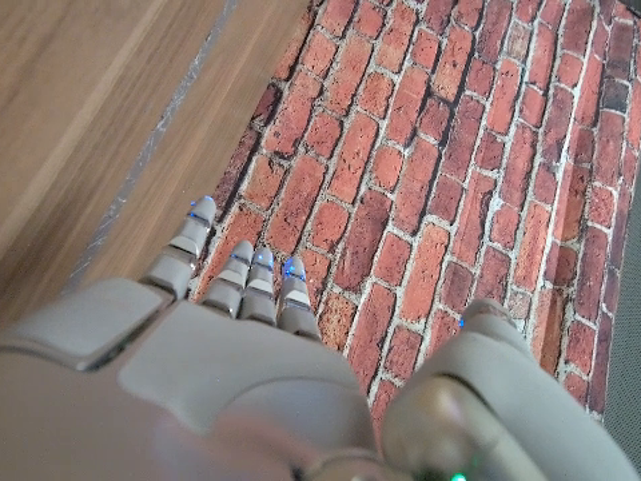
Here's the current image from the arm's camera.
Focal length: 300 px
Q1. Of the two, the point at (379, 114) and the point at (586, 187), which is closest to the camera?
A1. point at (379, 114)

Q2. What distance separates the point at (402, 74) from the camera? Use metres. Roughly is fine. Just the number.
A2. 0.66

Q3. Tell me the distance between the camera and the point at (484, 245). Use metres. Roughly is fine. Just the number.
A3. 0.63

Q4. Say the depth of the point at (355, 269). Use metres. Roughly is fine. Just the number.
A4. 0.54

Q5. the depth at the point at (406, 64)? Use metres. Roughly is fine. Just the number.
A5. 0.67

